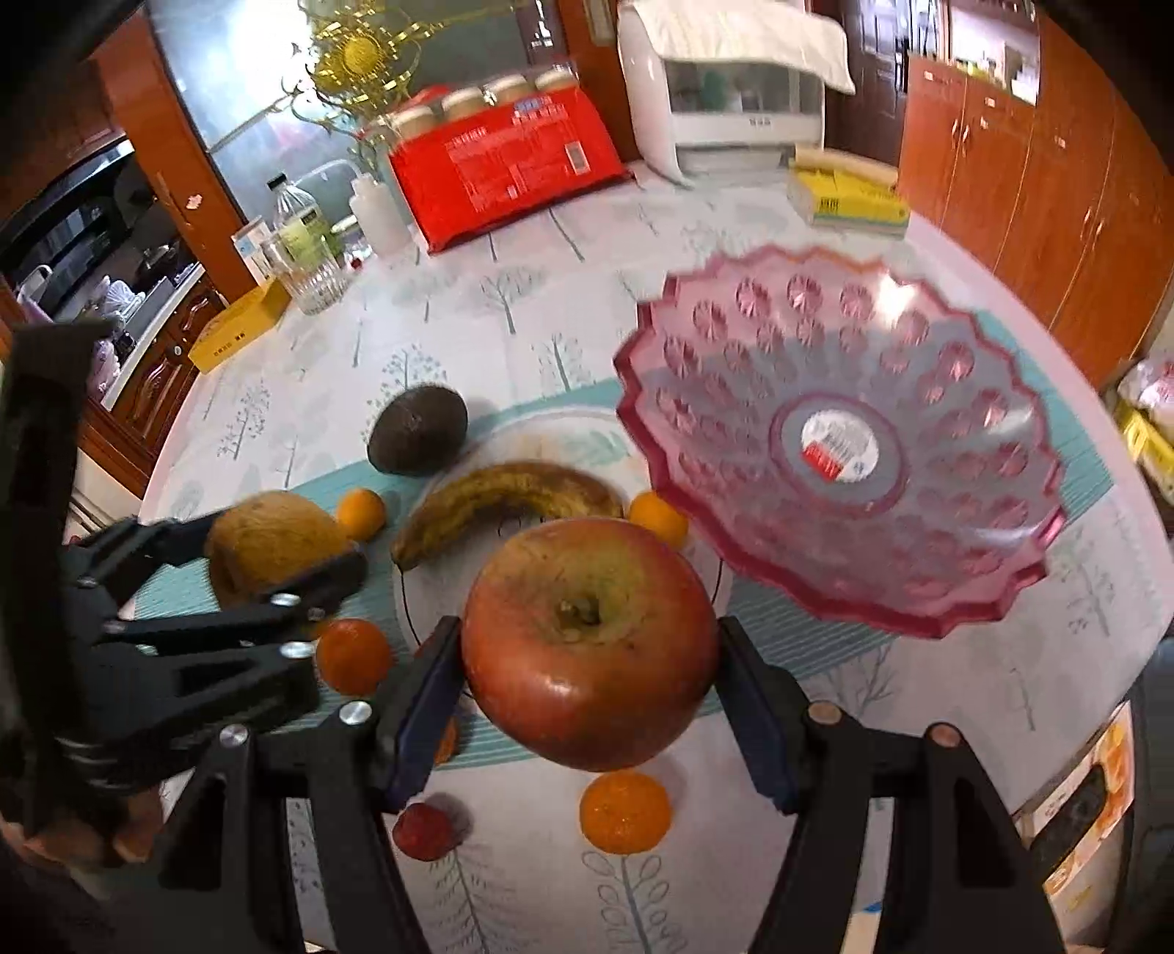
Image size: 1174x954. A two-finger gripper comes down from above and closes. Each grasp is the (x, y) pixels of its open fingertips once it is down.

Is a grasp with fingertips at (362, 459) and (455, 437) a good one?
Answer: No

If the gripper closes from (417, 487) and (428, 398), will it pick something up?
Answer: Yes

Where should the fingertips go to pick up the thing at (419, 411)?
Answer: [[428, 477], [468, 401]]

